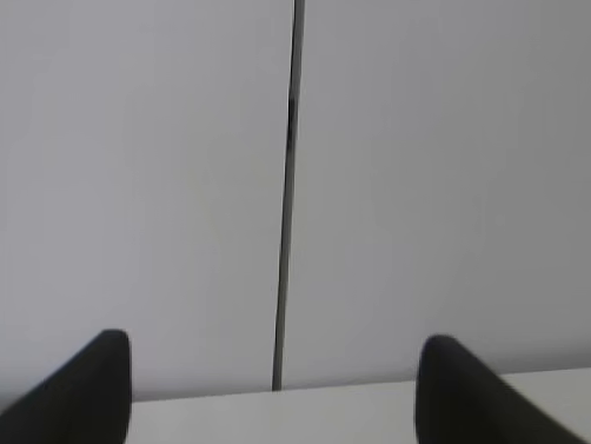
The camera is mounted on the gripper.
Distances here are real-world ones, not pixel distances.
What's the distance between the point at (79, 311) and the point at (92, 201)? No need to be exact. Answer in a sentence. The distance of the point at (79, 311) from the point at (92, 201) is about 10 centimeters.
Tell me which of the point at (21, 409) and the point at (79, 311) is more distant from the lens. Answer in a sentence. Of the pair the point at (21, 409) and the point at (79, 311), the one farther out is the point at (79, 311).
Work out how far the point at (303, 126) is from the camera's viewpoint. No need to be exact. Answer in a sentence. The depth of the point at (303, 126) is 45 centimeters.
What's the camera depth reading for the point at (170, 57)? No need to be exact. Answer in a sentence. In this image, the depth of the point at (170, 57) is roughly 41 centimeters.
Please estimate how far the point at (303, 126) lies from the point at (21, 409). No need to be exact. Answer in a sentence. distance from the point at (303, 126) to the point at (21, 409) is roughly 38 centimeters
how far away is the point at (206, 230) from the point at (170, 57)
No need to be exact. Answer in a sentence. The Euclidean distance from the point at (170, 57) to the point at (206, 230) measures 14 centimeters.
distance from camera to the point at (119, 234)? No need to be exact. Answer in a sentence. As far as I can tell, the point at (119, 234) is 46 centimeters from the camera.
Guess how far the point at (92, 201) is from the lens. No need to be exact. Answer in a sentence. From the viewpoint of this photo, the point at (92, 201) is 44 centimeters away.
